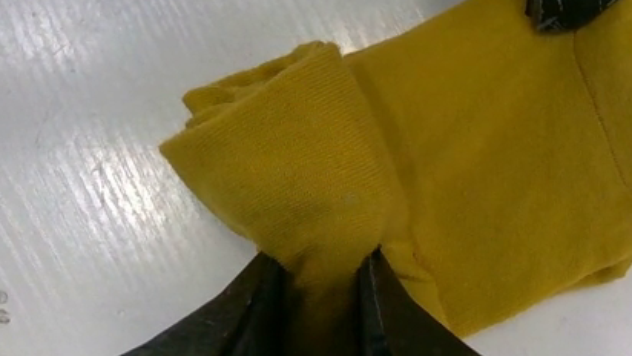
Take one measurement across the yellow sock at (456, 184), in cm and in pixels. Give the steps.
Real size ≈ 8.0 cm
Edge pixels: (383, 42), (520, 308)
Apparent size = sqrt((520 - 383)^2 + (308 - 42)^2) = 299 px
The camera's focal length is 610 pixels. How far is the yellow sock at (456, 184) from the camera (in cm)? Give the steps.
Distance from the camera = focal length * real size / apparent size = 610 * 8.0 / 299 = 16.3 cm
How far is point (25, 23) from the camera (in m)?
0.161
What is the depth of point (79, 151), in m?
0.162
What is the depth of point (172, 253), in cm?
16.3
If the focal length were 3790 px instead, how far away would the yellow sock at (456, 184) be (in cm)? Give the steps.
Distance from the camera = focal length * real size / apparent size = 3790 * 8.0 / 299 = 101.4 cm
